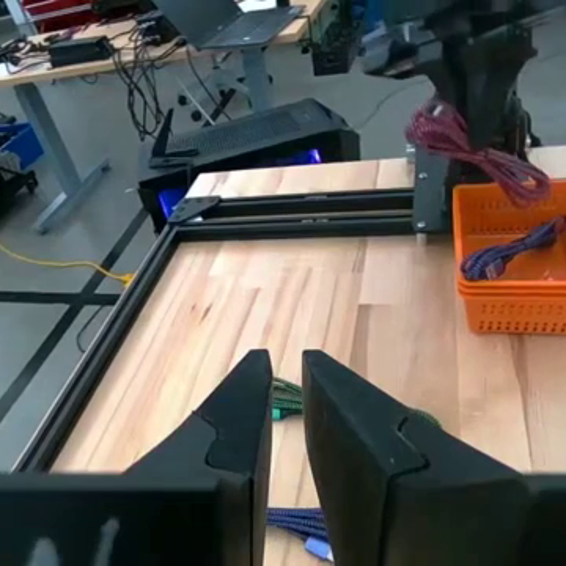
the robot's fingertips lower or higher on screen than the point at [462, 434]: Higher
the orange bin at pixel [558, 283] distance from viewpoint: 15.4 inches
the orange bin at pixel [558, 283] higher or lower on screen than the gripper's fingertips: Higher
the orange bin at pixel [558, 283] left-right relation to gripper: Right
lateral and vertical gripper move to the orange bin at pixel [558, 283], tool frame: Right 9.2 inches, down 3.0 inches
